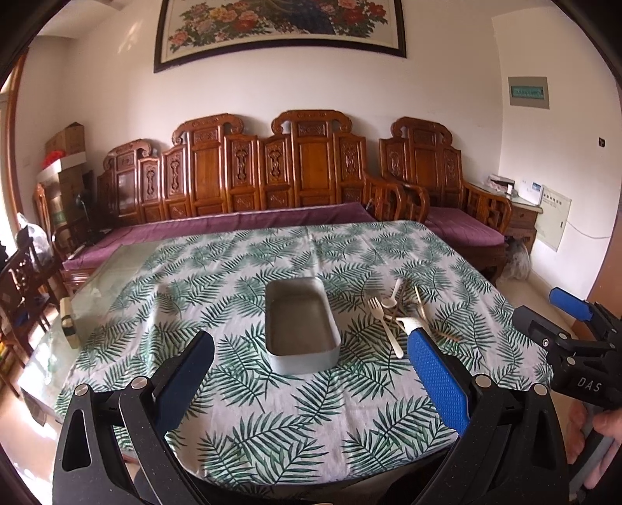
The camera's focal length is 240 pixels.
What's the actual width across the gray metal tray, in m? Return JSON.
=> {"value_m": 0.135}
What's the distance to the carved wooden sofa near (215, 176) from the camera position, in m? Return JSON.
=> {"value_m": 1.407}
